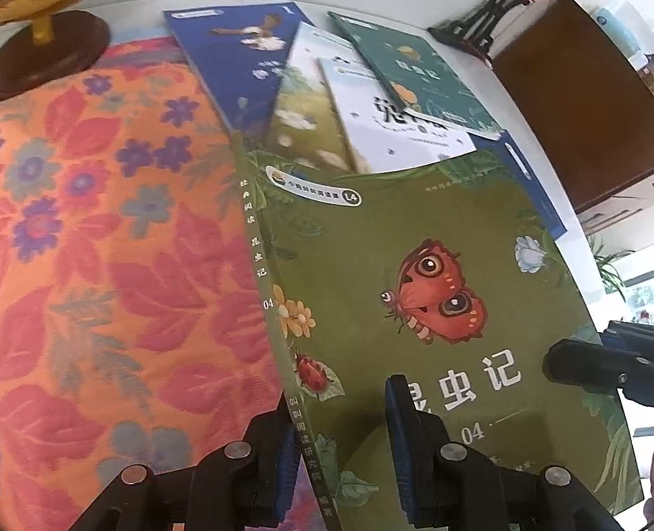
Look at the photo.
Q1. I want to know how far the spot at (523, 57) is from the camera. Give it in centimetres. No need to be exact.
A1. That's 53 cm.

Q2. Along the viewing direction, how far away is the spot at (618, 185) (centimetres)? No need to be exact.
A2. About 43 cm.

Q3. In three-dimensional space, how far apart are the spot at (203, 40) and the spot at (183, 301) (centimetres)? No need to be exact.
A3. They're about 25 cm apart.

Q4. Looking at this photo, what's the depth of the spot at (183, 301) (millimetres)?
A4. Around 188 mm.

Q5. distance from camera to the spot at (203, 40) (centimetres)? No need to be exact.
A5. Roughly 27 cm.

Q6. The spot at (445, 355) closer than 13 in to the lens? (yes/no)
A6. yes

